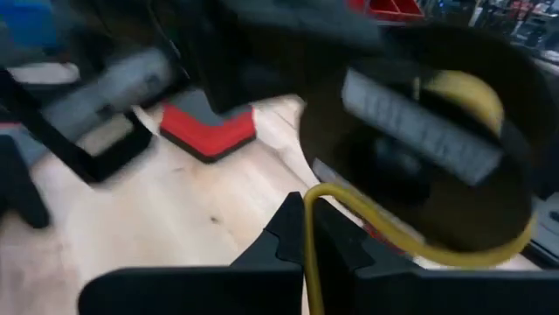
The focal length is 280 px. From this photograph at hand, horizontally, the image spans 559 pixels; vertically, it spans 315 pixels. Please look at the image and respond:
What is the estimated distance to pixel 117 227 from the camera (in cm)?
28.5

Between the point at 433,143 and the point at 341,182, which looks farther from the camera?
the point at 341,182

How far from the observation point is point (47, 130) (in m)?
0.09

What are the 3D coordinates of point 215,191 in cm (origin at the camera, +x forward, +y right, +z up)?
(35.1, -8.1, -3.9)

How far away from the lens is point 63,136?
92mm

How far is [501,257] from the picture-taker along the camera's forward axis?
0.07m

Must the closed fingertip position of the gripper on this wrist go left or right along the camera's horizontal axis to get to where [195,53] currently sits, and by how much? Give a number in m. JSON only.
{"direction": "left", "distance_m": 0.042}

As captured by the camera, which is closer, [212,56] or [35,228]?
[212,56]

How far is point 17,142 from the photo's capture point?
0.32 meters

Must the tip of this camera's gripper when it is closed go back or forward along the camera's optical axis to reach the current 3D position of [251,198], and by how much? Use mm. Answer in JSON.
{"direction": "forward", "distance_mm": 246}

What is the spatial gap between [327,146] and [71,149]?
8.6 centimetres

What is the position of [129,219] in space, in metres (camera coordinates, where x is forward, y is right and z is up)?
(0.296, -0.159, -0.062)

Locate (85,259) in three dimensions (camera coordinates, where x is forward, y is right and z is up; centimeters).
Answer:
(25.4, -17.7, -9.0)

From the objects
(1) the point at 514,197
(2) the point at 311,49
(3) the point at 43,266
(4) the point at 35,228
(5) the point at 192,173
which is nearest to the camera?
(1) the point at 514,197

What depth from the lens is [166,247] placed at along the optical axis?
0.28m

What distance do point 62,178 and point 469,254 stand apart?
15.13 inches

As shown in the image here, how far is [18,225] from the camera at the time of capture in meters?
0.27

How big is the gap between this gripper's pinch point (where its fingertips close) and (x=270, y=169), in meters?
0.30

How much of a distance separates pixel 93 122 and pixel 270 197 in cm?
27.5

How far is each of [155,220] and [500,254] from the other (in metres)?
0.30

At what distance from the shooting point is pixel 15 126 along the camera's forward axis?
337 mm

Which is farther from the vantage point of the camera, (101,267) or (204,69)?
(101,267)

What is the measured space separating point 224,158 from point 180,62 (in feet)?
0.97

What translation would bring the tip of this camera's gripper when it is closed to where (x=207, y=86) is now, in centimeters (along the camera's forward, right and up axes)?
(0.6, -4.0, 4.8)

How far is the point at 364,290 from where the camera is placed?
54 mm

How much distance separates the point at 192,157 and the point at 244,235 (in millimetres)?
146

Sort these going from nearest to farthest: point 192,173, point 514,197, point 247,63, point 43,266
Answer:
point 514,197 → point 247,63 → point 43,266 → point 192,173
